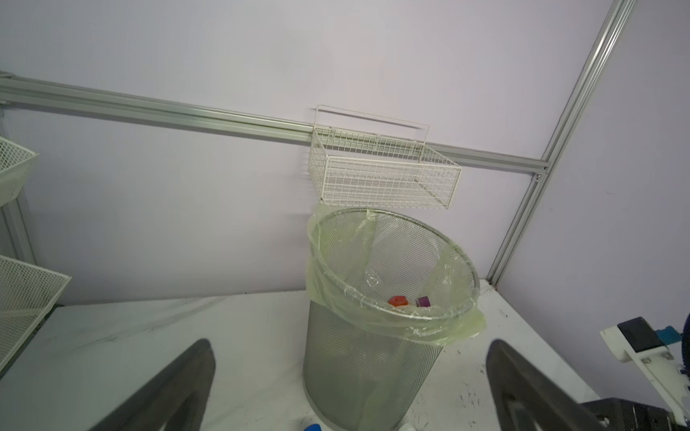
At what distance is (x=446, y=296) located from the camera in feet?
1.51

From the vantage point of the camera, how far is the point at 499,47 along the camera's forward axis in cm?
57.9

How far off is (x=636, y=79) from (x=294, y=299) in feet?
3.09

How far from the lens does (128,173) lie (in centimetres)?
51.1

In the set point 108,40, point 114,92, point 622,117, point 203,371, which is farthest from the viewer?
point 622,117

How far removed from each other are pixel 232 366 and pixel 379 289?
12.34 inches

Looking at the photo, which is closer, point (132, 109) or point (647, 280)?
point (132, 109)

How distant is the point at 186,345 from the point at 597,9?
1139 mm

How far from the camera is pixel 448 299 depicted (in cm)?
44.9

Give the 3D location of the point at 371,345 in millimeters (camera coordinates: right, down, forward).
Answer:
(34, 155, 355)

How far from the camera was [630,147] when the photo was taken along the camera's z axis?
1.991 ft

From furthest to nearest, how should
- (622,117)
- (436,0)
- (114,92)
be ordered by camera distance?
(622,117)
(436,0)
(114,92)

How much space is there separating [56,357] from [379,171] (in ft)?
2.22

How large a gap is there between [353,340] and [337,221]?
200mm

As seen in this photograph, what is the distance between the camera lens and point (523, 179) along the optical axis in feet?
2.59

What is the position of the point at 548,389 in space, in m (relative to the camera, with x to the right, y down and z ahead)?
(0.053, 0.042, 0.071)

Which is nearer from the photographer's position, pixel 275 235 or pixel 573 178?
pixel 275 235

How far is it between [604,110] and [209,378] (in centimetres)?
94.1

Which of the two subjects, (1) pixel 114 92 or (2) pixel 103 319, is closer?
(1) pixel 114 92

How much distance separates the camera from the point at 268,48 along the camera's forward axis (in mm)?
472

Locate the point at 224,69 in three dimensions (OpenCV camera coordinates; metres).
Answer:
(-0.211, -0.240, 0.472)

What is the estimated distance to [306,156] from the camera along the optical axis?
586 millimetres

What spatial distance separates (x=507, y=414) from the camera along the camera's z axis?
3.39 inches
